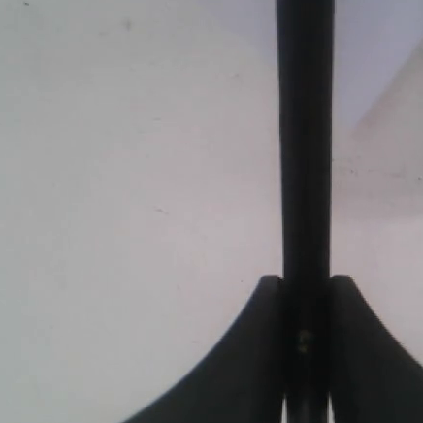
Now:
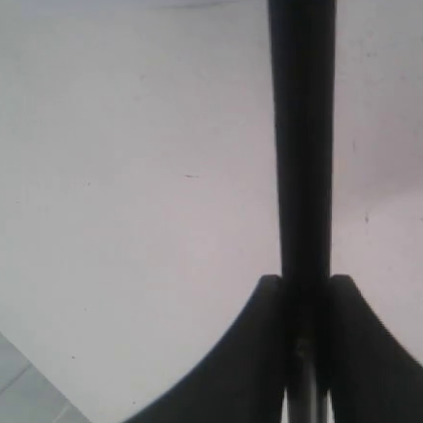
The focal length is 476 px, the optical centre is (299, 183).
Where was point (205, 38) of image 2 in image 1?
[223, 107]
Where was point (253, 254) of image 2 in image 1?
[184, 292]
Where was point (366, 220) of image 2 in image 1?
hidden
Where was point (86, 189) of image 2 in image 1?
[43, 185]
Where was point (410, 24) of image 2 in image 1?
[385, 160]
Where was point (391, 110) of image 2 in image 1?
[350, 213]
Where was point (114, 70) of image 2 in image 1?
[129, 99]
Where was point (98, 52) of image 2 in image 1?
[121, 81]
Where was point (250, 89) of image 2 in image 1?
[244, 158]
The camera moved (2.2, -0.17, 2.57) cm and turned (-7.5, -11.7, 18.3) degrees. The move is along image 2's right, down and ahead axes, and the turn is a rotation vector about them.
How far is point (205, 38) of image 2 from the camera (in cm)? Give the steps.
In image 1: (223, 107)
Lens distortion: small
Without the rotation = (223, 107) rotated by (7.5, 11.7, -18.3) degrees = (288, 57)
Disparity in x = 288 - 205 = 83 px
Pixels from centre = 288 - 299 = -11 px
Depth = (focal length × move right - pixels from centre × move ahead) / disparity = (476 × 2.2 - (-11) × 2.57) / 83 = (1047.2 - (-28.27)) / 83 = 1075.47 / 83 = 13.0 cm
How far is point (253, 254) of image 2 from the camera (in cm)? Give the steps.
In image 1: (184, 292)
Lens distortion: small
Without the rotation = (184, 292) rotated by (7.5, 11.7, -18.3) degrees = (312, 241)
Disparity in x = 312 - 253 = 59 px
Pixels from centre = 312 - 299 = 13 px
Depth = (focal length × move right - pixels from centre × move ahead) / disparity = (476 × 2.2 - 13 × 2.57) / 59 = (1047.2 - 33.41) / 59 = 1013.79 / 59 = 17.2 cm
